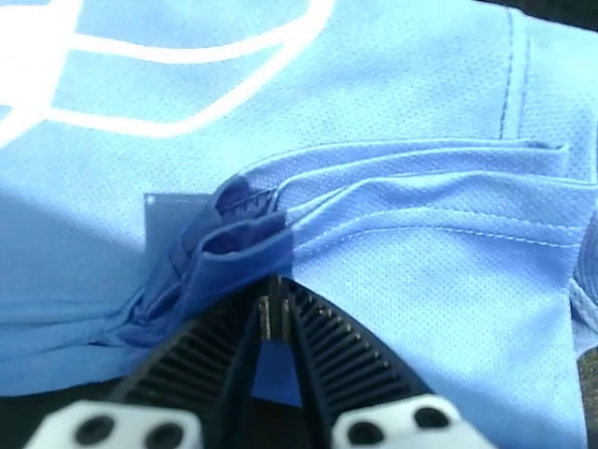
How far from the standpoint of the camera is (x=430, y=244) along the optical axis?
0.436 feet

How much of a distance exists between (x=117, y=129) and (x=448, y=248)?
110 mm

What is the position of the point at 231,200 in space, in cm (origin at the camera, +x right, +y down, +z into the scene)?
(-2.0, -0.6, 13.3)

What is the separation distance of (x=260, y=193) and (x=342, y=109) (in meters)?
0.036

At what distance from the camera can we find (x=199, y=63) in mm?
131

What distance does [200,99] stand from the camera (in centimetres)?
13.2

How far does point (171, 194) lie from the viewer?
0.440ft

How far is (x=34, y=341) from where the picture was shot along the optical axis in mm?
137

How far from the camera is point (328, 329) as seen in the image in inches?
4.04

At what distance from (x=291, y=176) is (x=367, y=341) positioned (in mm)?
56

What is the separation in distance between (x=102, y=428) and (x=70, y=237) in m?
0.078

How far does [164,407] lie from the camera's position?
0.261 feet

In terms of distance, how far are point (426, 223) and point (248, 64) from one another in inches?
2.92

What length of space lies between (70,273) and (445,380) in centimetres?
12.3

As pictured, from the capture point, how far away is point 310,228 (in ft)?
0.425

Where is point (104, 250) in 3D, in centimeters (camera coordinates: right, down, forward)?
(-6.1, 1.0, 13.6)

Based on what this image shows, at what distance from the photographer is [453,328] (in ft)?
0.437

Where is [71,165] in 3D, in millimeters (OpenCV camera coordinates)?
(-70, -17, 133)
